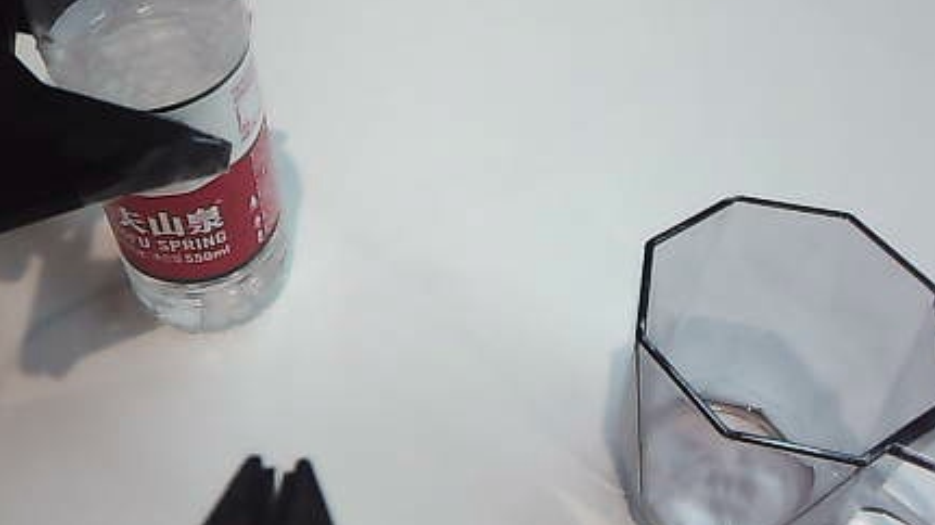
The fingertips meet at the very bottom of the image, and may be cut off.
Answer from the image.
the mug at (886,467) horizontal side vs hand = right
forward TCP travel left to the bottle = 17 centimeters
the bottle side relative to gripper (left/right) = left
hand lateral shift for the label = left: 6 centimeters
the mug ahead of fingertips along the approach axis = 10 centimeters
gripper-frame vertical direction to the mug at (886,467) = down
